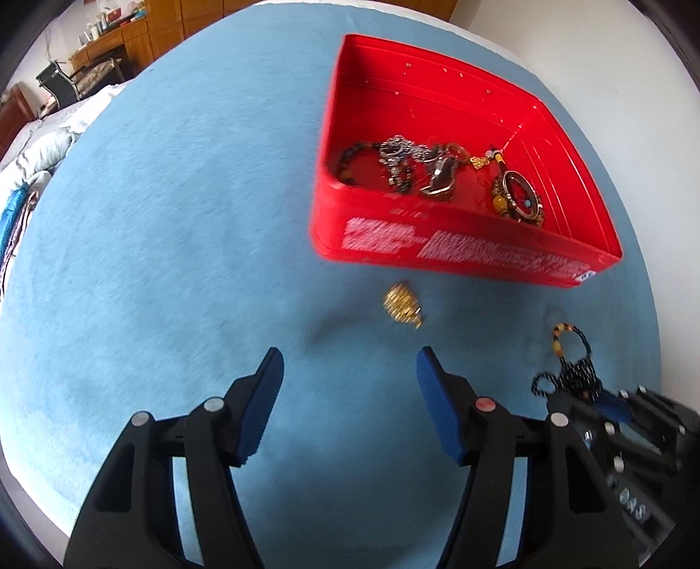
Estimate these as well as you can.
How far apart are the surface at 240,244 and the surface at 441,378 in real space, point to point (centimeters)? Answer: Looks like 13.7 centimetres.
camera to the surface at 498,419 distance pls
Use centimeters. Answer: 6.5 centimetres from the camera.
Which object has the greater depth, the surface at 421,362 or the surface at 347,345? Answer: The surface at 347,345 is deeper.
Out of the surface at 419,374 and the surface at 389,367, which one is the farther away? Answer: Looks like the surface at 389,367.
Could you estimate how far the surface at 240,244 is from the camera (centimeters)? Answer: 15.8 centimetres from the camera.
